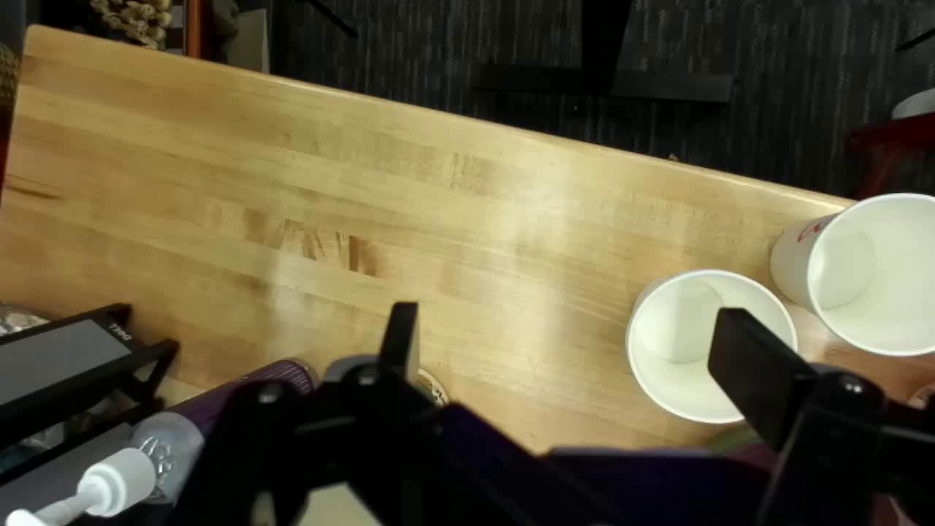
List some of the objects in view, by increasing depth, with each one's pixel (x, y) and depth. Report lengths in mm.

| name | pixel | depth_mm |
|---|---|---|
| purple bottle | [172, 438] | 308 |
| white paper cup | [866, 269] | 330 |
| white paper cup | [669, 336] | 357 |

